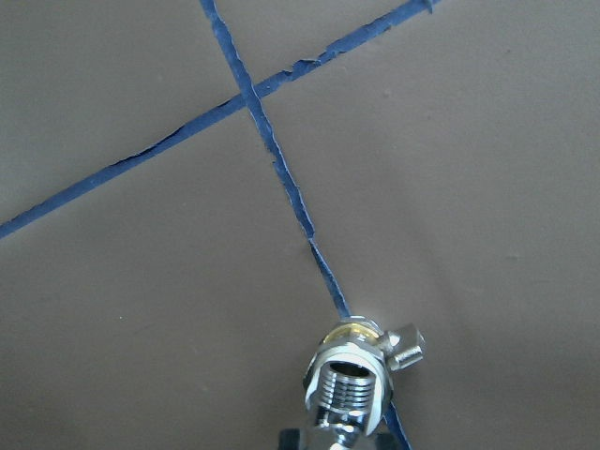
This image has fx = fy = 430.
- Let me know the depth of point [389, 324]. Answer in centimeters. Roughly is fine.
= 28
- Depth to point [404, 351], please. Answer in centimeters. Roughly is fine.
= 22
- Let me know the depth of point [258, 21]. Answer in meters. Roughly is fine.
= 0.29
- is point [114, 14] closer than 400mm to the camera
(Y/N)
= Y
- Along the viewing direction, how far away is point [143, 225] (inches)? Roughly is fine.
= 12
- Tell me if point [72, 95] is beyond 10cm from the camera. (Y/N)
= Y
